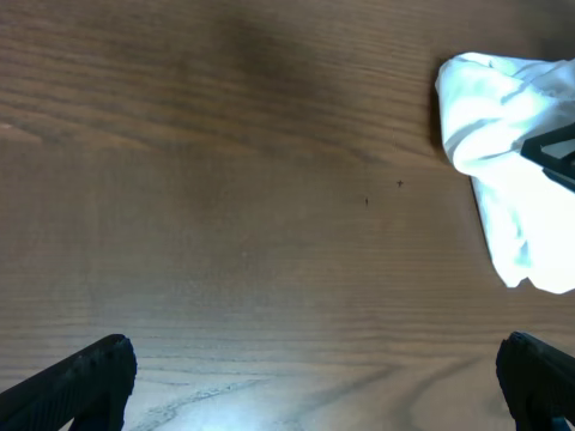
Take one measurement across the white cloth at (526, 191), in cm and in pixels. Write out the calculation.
Physical size ≈ 22.3 cm
Endpoints: (518, 59), (532, 281)
Size in pixels = √((532 − 518)² + (281 − 59)²) = 222 px
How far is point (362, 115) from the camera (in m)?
0.356
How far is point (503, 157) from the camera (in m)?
0.333
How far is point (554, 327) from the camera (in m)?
0.389
